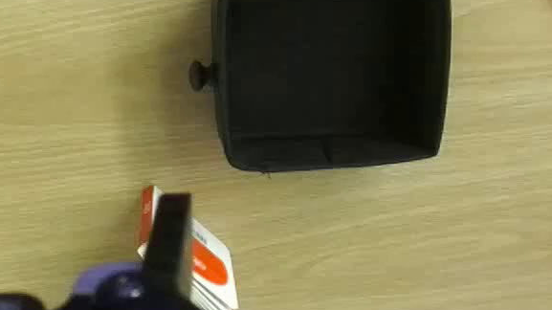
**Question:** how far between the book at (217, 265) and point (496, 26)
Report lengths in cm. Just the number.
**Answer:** 29.9

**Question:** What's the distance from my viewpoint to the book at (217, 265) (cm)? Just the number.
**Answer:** 56.2

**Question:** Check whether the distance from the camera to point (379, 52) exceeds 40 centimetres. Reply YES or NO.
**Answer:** YES

